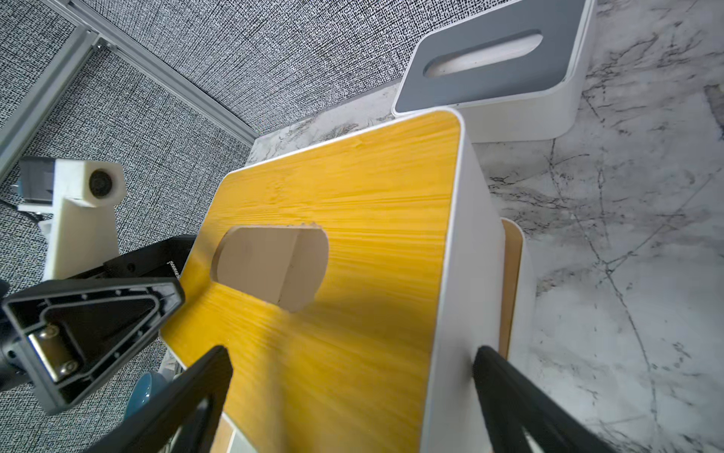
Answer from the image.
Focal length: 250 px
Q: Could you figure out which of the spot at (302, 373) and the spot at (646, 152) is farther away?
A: The spot at (646, 152)
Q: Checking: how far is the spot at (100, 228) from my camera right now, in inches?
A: ~7.2 inches
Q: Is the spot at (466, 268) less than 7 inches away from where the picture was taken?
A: Yep
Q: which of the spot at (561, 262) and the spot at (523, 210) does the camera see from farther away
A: The spot at (523, 210)
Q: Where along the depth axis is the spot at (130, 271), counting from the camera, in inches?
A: ~7.8 inches
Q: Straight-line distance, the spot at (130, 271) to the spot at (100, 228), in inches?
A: ~1.4 inches
